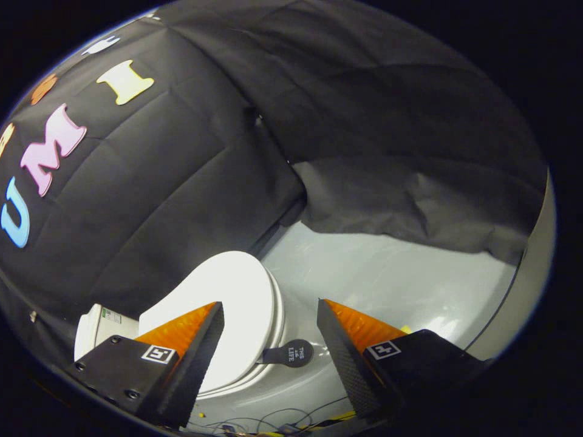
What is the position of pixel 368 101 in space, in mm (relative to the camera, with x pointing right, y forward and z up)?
(225, 435, 375)

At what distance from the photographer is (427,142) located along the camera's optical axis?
0.432m

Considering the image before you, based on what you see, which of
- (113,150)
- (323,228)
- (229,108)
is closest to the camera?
(113,150)

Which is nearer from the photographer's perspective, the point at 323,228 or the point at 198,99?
the point at 198,99

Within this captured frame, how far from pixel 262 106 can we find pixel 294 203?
53.2cm

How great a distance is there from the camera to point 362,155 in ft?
2.004

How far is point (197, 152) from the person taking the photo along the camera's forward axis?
0.598 meters

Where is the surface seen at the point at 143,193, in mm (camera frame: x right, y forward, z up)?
(-488, 527, 102)

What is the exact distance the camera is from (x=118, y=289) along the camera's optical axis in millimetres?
536

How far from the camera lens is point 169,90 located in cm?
44.9

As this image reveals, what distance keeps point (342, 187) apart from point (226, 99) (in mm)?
597

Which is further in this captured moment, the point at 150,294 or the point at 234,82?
the point at 150,294

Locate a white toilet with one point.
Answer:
[232,328]

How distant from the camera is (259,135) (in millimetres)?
719

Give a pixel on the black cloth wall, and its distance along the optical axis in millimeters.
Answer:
(150, 200), 548 millimeters

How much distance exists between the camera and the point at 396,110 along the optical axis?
0.410 meters

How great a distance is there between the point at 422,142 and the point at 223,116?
66.7cm

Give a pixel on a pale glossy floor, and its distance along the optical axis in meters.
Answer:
(392, 285), 0.490 meters

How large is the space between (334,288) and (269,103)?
2.471ft

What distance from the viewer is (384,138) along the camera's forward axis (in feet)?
1.682
